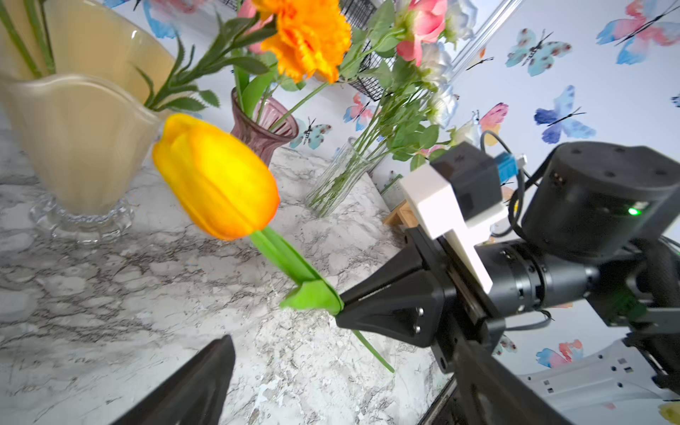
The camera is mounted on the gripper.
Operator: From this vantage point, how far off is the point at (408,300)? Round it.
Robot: It's about 15 cm away.
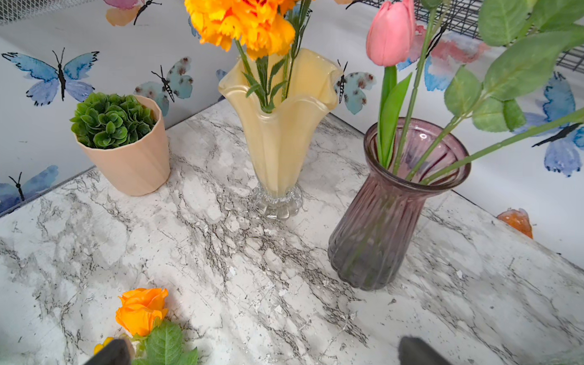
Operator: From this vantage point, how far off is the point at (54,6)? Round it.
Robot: It's about 30 cm away.
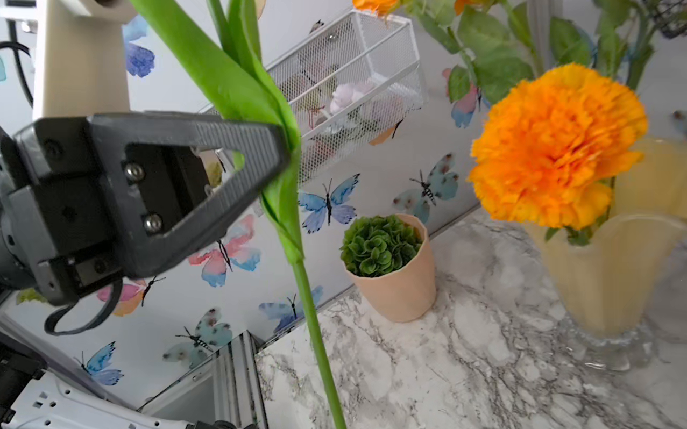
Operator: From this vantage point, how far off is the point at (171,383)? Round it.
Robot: It's about 69 cm away.
